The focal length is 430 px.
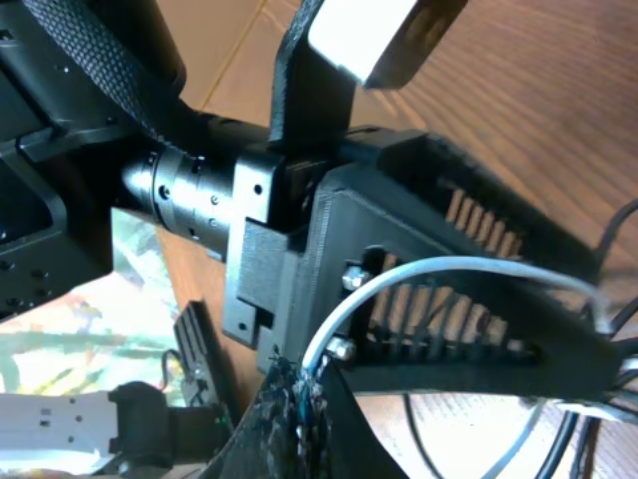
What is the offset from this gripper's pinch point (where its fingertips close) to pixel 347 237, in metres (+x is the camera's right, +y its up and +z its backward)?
(0.013, 0.035, -0.009)

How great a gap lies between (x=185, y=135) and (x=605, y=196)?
0.296 metres

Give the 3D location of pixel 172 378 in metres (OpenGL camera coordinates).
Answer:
(-0.213, -0.201, -0.611)

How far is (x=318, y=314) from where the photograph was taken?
0.367 ft

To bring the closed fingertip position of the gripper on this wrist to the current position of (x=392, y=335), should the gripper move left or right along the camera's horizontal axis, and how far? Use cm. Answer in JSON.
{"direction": "right", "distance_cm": 2.5}

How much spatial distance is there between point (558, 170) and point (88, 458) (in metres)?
0.463

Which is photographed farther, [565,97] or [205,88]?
[205,88]

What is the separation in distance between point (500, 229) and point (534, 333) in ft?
0.254

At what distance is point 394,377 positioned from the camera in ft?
0.380

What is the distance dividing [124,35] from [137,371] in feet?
4.251

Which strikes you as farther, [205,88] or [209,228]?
[205,88]

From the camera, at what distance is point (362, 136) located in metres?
0.157

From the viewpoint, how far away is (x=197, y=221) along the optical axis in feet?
0.519

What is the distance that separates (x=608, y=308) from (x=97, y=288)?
1034mm

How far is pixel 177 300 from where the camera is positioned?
0.723 metres

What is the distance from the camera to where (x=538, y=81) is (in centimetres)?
36.7

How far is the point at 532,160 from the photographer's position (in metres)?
0.355

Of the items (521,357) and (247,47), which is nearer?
(521,357)

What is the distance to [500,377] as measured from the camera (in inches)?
4.19

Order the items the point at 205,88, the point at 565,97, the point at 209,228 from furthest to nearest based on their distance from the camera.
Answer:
the point at 205,88
the point at 565,97
the point at 209,228

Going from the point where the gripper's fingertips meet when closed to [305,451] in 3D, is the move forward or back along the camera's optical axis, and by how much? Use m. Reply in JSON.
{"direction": "back", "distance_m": 0.033}

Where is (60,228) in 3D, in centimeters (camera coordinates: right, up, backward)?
(-9.7, 0.4, -15.6)

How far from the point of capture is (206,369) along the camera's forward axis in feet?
1.835

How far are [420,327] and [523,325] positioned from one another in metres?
0.023

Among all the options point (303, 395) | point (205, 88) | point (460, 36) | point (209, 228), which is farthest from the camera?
point (205, 88)

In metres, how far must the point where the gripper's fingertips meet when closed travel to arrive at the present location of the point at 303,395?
0.017

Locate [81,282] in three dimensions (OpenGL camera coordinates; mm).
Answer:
(-100, -18, -176)
